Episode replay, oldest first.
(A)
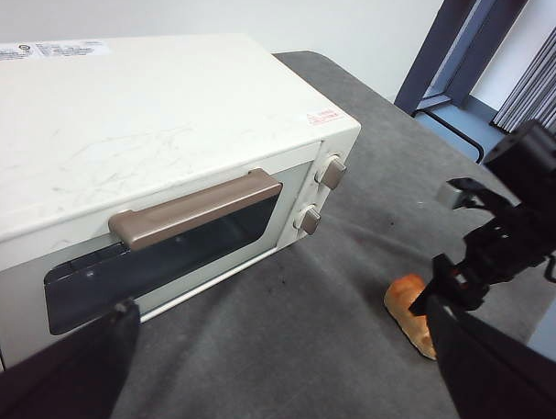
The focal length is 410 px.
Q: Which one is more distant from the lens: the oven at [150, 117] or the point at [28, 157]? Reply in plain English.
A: Of the oven at [150, 117] and the point at [28, 157], the one sitting further away is the oven at [150, 117].
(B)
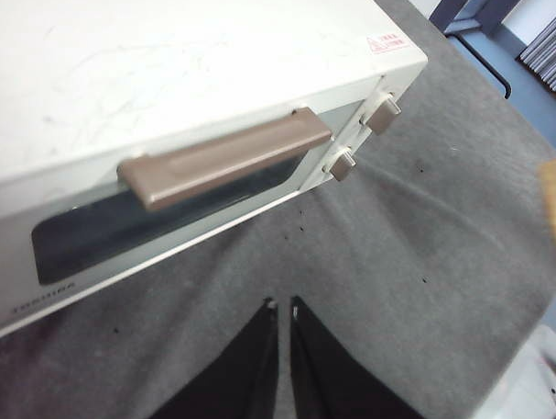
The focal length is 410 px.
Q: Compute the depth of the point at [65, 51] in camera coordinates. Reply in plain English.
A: The distance from the camera to the point at [65, 51] is 8.3 inches.
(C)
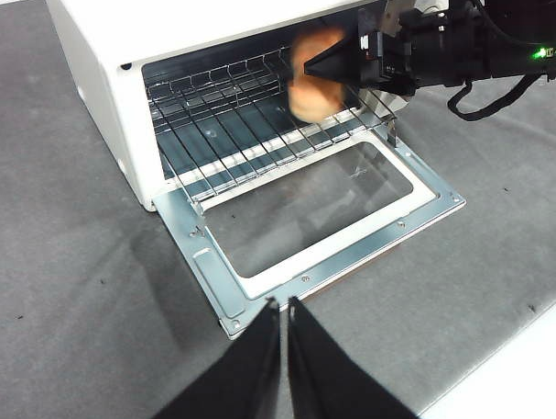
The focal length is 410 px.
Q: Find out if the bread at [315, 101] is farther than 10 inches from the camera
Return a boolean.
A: True
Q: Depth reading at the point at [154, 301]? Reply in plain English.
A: The distance between the lens and the point at [154, 301] is 15.6 inches.
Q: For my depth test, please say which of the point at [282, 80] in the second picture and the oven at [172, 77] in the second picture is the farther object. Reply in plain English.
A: As for the point at [282, 80] in the second picture and the oven at [172, 77] in the second picture, the farther away is the point at [282, 80] in the second picture.
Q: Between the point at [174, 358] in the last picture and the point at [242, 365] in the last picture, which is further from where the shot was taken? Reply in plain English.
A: Between the point at [242, 365] in the last picture and the point at [174, 358] in the last picture, the one lying at greater depth is the point at [174, 358] in the last picture.
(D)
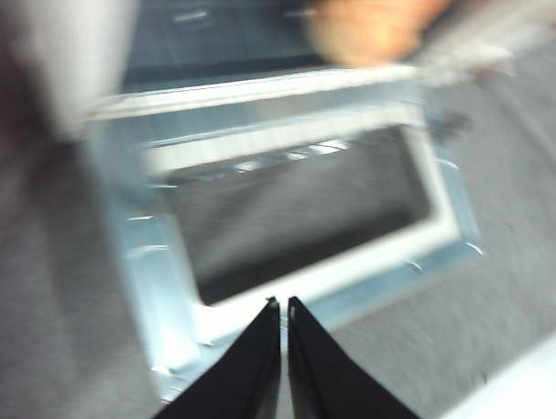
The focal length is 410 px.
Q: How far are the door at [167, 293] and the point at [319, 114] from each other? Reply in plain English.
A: The real-world distance between the door at [167, 293] and the point at [319, 114] is approximately 7.6 inches.
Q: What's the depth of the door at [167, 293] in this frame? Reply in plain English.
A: The door at [167, 293] is at a depth of 9.7 inches.
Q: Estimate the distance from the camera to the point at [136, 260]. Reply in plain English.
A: The camera is separated from the point at [136, 260] by 9.5 inches.
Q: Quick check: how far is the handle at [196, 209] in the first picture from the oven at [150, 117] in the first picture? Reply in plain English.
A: The estimated distance from the oven at [150, 117] in the first picture to the handle at [196, 209] in the first picture is 3.8 inches.
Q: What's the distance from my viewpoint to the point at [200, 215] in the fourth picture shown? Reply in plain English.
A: The range from the camera to the point at [200, 215] in the fourth picture shown is 12.1 inches.
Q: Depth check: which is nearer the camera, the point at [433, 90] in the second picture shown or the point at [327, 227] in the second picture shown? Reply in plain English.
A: In the depth comparison of the point at [433, 90] in the second picture shown and the point at [327, 227] in the second picture shown, the closer one is the point at [327, 227] in the second picture shown.
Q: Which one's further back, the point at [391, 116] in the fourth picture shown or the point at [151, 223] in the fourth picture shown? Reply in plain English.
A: Depth comparison of the point at [391, 116] in the fourth picture shown and the point at [151, 223] in the fourth picture shown: the farther is the point at [391, 116] in the fourth picture shown.
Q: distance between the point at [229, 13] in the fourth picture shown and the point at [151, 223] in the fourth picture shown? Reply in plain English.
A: Taking depth into account, the point at [229, 13] in the fourth picture shown and the point at [151, 223] in the fourth picture shown are 7.8 inches apart.
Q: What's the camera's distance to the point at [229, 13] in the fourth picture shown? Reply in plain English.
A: From the lens, the point at [229, 13] in the fourth picture shown is about 13.6 inches away.
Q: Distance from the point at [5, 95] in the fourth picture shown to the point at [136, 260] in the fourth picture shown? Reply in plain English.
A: In the real scene, the point at [136, 260] in the fourth picture shown and the point at [5, 95] in the fourth picture shown are separated by 5.5 inches, point to point.
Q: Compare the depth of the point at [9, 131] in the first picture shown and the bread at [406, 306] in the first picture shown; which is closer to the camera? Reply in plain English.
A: Out of the point at [9, 131] in the first picture shown and the bread at [406, 306] in the first picture shown, closest to the camera is the point at [9, 131] in the first picture shown.
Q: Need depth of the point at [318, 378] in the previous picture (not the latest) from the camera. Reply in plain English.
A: The distance from the camera to the point at [318, 378] in the previous picture (not the latest) is 3.0 inches.
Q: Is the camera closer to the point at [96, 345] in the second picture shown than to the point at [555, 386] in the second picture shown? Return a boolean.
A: True
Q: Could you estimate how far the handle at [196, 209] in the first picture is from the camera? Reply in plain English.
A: The handle at [196, 209] in the first picture appears at a camera distance of 11.6 inches.
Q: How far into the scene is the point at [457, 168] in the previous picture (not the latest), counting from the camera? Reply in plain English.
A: The camera depth at the point at [457, 168] in the previous picture (not the latest) is 20.9 inches.
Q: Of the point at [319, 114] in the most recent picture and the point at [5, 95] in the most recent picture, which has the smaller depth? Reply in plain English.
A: Between the point at [319, 114] in the most recent picture and the point at [5, 95] in the most recent picture, the lens is nearest to the point at [5, 95] in the most recent picture.
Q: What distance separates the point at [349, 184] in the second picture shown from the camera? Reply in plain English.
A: Seen from the camera, the point at [349, 184] in the second picture shown lies at a depth of 21.3 inches.
